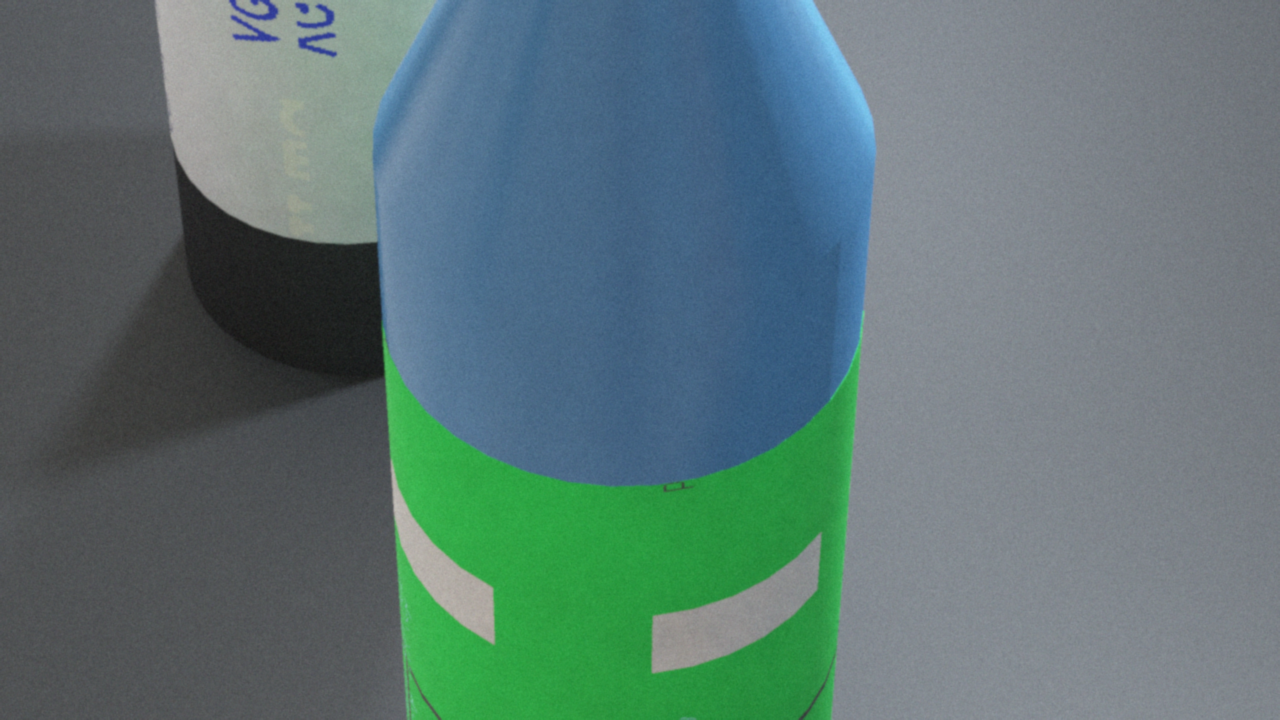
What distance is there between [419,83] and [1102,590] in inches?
9.84

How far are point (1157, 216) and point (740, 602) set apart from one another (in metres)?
0.252

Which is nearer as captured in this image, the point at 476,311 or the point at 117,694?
the point at 476,311

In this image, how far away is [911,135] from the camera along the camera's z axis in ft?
2.695

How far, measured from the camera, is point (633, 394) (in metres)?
0.539

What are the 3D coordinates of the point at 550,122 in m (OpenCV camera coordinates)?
(-0.013, -0.033, 0.517)

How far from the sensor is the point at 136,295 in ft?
2.580

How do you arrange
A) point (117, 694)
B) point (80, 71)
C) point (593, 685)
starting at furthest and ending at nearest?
point (80, 71) → point (117, 694) → point (593, 685)

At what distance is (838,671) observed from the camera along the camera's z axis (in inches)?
28.36

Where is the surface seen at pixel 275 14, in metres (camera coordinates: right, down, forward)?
(-0.069, -0.066, 0.697)

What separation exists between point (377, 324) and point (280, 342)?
0.075 ft

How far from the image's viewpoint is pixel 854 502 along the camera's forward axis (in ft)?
2.459

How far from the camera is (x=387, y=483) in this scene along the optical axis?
0.752m

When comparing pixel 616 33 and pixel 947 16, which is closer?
pixel 616 33

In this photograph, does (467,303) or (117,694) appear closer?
(467,303)

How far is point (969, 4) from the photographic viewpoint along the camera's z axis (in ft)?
2.791

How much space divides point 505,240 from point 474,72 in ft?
0.080

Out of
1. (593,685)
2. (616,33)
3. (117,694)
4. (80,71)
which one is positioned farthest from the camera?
(80,71)

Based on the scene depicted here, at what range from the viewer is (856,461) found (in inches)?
29.80

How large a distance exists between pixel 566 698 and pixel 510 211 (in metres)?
0.104

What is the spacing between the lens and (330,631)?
726 millimetres

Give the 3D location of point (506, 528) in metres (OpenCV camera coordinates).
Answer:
(-0.021, 0.026, 0.569)
